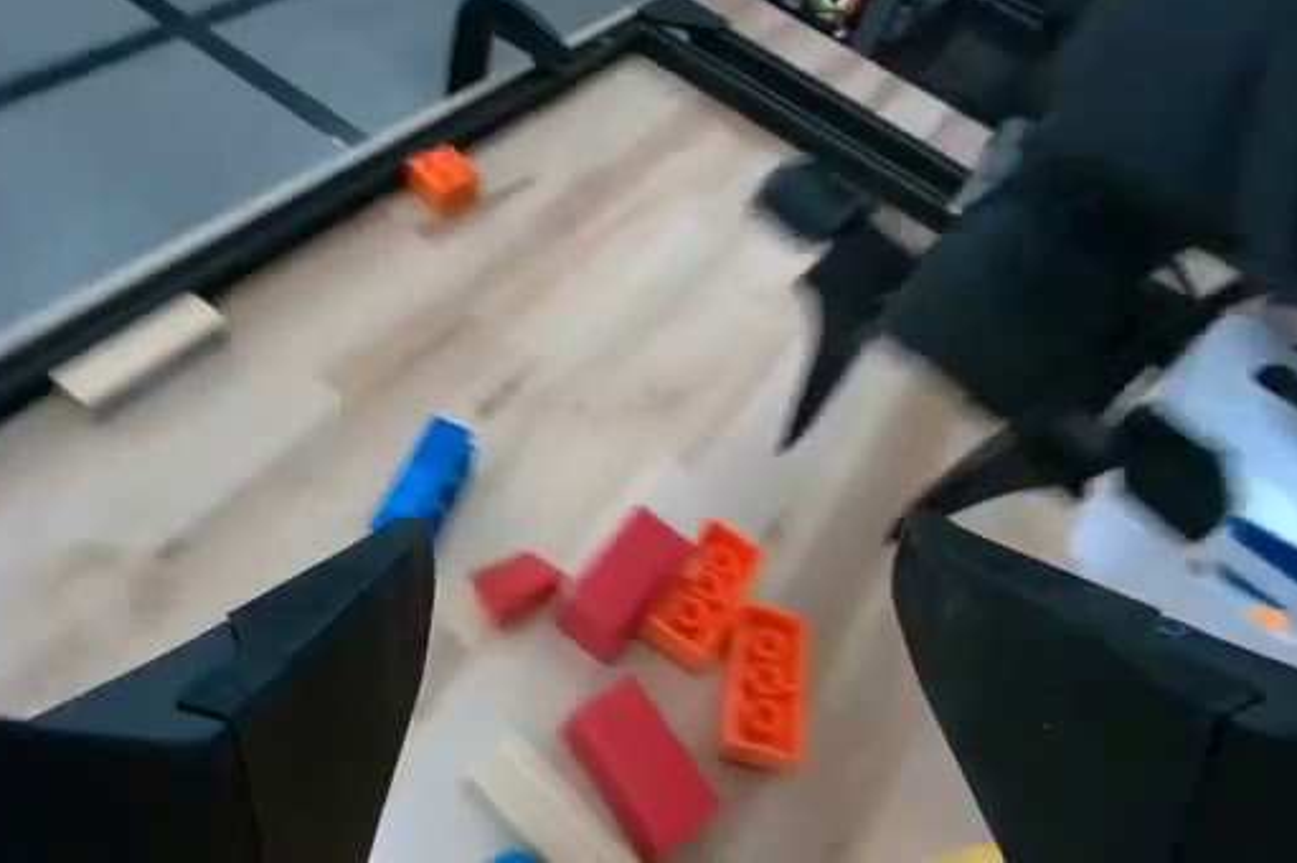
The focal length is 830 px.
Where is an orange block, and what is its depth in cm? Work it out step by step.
Pixel: (765, 689)
Edge pixels: (759, 767), (773, 608)
Apparent span = √((773 - 759)² + (767 - 608)²) = 160 px
Real span ≈ 6.9 cm
Distance from the camera = focal length × real span / apparent span = 830 × 6.9 / 160 = 35.8 cm
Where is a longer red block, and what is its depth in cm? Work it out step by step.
Pixel: (623, 582)
Edge pixels: (579, 643), (666, 523)
Apparent span = √((666 - 579)² + (643 - 523)²) = 148 px
Real span ≈ 6.6 cm
Distance from the camera = focal length × real span / apparent span = 830 × 6.6 / 148 = 37.0 cm
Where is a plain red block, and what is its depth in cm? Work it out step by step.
Pixel: (623, 744)
Edge pixels: (602, 794), (680, 742)
Apparent span = √((680 - 602)² + (794 - 742)²) = 94 px
Real span ≈ 3.6 cm
Distance from the camera = focal length × real span / apparent span = 830 × 3.6 / 94 = 31.8 cm
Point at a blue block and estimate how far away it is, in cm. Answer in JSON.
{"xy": [432, 478], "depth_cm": 36.0}
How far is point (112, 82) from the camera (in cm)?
183.0
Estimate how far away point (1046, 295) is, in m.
0.212
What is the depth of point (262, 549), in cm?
35.8
